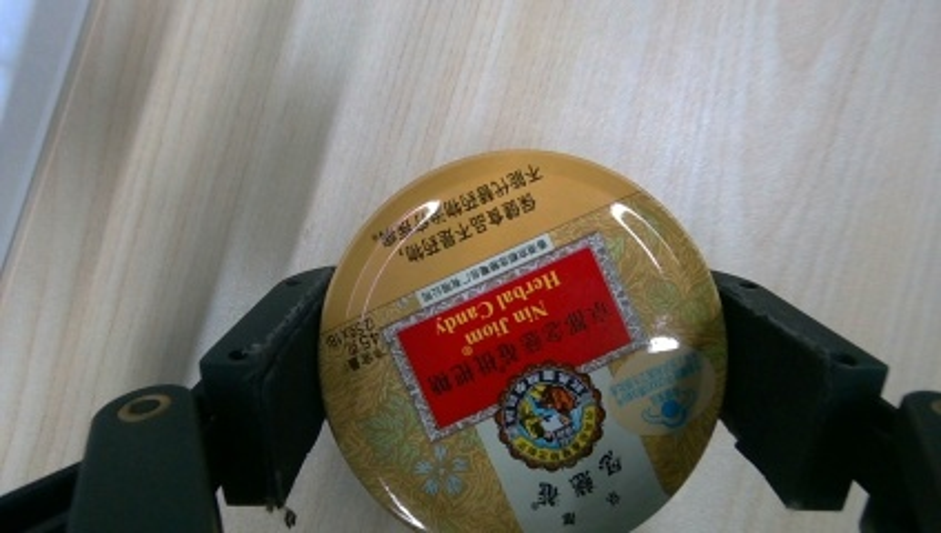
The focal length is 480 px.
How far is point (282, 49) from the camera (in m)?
0.11
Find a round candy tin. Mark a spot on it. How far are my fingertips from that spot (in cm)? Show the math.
Where the fingertips would meet: at (514, 294), depth ≈ 11.2 cm
Round candy tin: at (524, 334), depth ≈ 8.3 cm
Forward = object depth − fingertip depth = 8.3 − 11.2 = -2.9 cm
Right of the fingertips ≈ -0.1 cm
Down from the fingertips ≈ 0.5 cm
Distance = √(forward² + right² + down²) = √((-2.9)² + (-0.1)² + 0.5²) = 2.9 cm
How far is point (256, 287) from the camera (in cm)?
10.5
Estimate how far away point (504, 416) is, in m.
0.08
